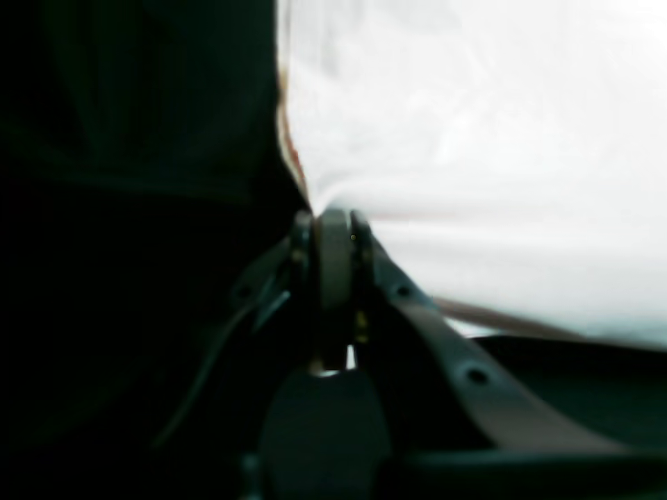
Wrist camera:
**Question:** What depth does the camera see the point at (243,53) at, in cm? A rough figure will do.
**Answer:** roughly 27 centimeters

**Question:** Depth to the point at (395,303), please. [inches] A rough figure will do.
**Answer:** roughly 3 inches

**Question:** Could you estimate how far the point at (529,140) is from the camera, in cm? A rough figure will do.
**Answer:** roughly 29 centimeters

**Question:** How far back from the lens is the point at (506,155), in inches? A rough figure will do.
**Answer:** roughly 11 inches

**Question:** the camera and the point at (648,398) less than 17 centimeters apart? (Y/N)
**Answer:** N

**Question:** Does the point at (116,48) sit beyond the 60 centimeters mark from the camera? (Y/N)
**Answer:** N

